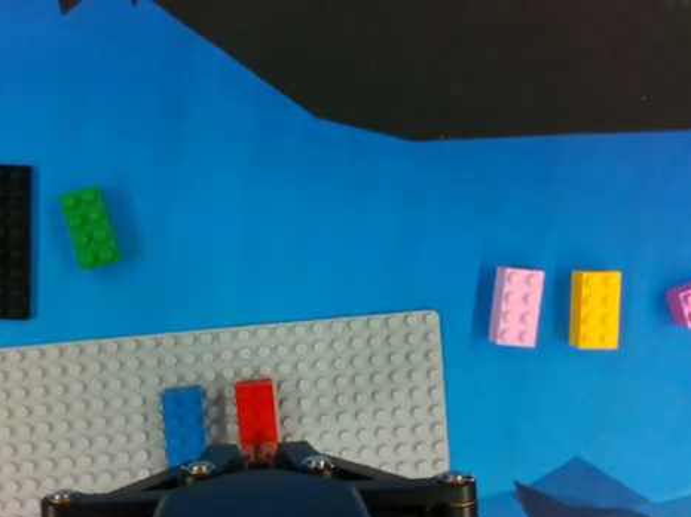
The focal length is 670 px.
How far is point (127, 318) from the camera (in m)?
0.286
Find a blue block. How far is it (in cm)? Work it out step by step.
Position in the image: (186, 439)
Opposite edges: (165, 428), (204, 424)
Span in the image = sqrt((204 - 165)^2 + (428 - 424)^2) = 39 px
True span: about 1.6 cm
Distance = focal length * true span / span in the image = 670 * 1.6 / 39 = 27.5 cm
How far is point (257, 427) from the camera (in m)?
0.271
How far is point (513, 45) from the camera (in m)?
0.277
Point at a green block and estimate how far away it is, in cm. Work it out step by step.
Position in the image: (83, 202)
Opposite edges: (79, 191), (101, 265)
Span in the image = sqrt((101 - 79)^2 + (265 - 191)^2) = 77 px
True span: about 3.1 cm
Distance = focal length * true span / span in the image = 670 * 3.1 / 77 = 27.0 cm
